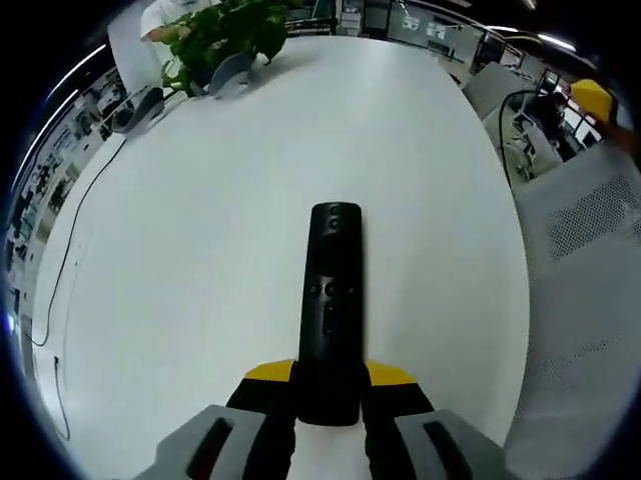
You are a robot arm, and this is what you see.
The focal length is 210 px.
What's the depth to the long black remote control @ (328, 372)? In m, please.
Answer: I'd estimate 0.098 meters.
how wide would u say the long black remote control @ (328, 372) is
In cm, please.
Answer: Best guess: 3.5 centimeters.
